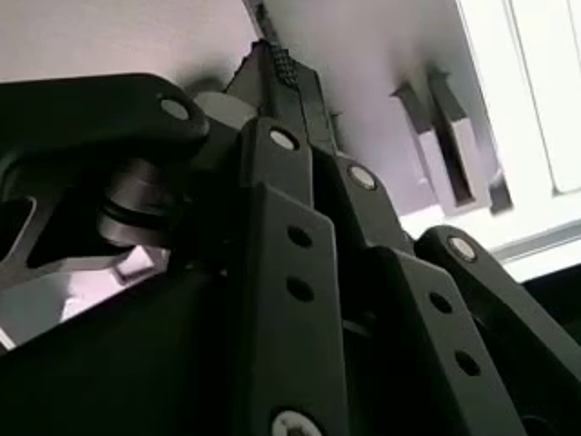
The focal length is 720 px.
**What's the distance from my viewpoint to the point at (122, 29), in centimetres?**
20.3 cm

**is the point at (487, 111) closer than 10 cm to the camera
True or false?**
False

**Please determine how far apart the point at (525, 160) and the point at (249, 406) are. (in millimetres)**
209 mm

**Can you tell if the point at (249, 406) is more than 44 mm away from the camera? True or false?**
True

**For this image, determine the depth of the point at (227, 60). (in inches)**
8.4 in

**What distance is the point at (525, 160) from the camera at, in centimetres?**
25.5 cm

